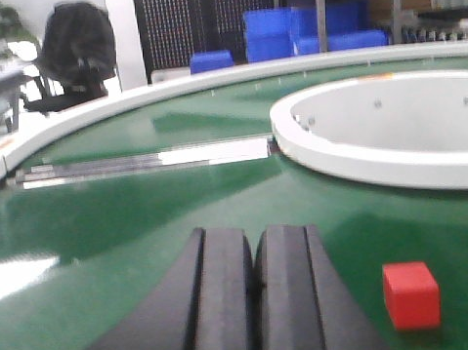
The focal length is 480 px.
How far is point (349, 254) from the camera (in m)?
0.495
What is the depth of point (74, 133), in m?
1.154
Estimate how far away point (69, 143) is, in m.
1.063
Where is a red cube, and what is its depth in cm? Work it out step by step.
Location: (411, 288)
Edge pixels: (409, 263), (414, 329)
Apparent span = √((414 - 409)² + (329 - 263)²) = 66 px
Real span ≈ 5.1 cm
Distance = focal length × real span / apparent span = 480 × 5.1 / 66 = 37.1 cm
